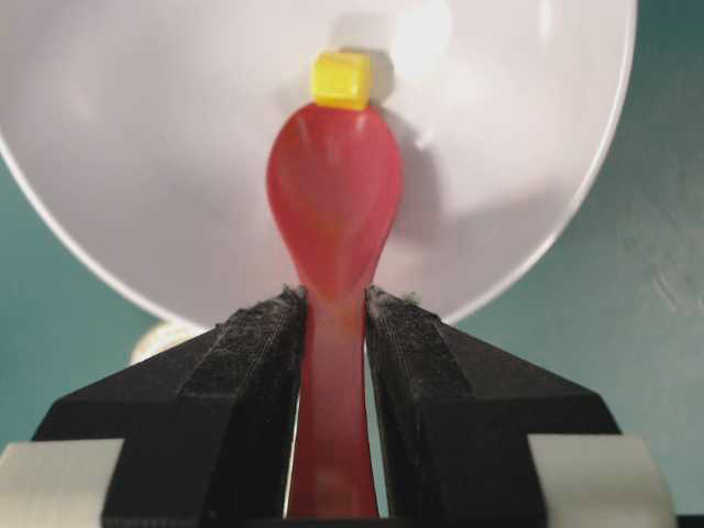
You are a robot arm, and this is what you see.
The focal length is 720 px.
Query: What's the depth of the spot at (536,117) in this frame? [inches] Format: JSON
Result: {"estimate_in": 7.0}
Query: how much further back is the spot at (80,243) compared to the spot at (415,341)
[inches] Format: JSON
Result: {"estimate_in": 3.0}
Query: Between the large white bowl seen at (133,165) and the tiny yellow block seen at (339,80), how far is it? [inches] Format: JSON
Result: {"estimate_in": 2.5}
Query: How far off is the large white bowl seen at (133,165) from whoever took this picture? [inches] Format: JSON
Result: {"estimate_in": 7.9}
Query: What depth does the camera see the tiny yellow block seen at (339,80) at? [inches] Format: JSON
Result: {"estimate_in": 7.8}
